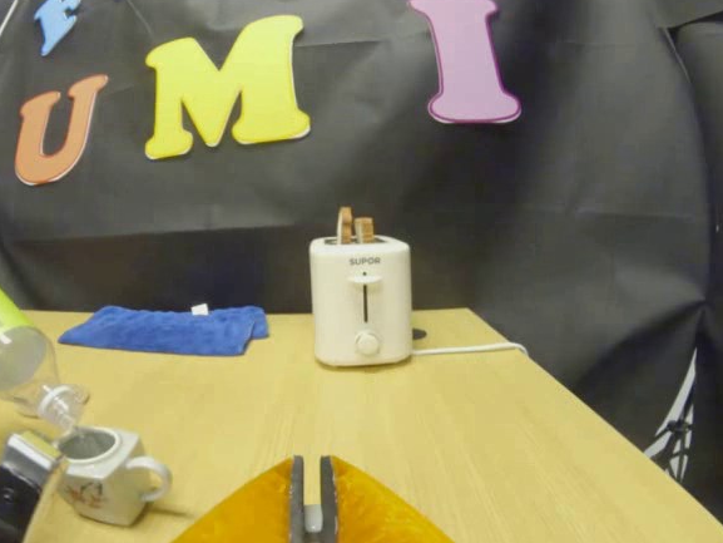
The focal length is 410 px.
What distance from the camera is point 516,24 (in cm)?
54.2

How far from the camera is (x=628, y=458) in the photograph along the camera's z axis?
0.230 meters

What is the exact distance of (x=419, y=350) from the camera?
0.522 meters

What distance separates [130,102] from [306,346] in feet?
2.294

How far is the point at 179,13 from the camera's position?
2.128 ft

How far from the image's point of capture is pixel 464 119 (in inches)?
23.52

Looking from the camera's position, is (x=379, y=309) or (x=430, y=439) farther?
(x=379, y=309)

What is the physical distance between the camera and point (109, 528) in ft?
0.537

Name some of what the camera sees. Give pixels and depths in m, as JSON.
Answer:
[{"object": "white toaster", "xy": [362, 299], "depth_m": 0.463}, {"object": "wooden table", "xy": [514, 449], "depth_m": 0.276}, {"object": "white teapot", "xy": [108, 473], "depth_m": 0.161}, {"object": "folded blue cloth", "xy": [167, 330], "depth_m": 0.586}]

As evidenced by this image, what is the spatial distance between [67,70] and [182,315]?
82.6 cm

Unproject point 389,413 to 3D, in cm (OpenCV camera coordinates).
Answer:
(2.9, 15.3, 36.0)

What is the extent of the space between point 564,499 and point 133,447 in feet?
0.932

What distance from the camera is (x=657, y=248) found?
1.772 feet

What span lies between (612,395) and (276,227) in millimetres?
703

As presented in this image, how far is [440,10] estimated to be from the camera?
548mm

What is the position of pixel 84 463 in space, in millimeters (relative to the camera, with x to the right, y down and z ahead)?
(-155, 124, 160)

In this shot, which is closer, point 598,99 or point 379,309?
point 379,309

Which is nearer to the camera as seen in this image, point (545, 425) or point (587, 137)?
point (545, 425)
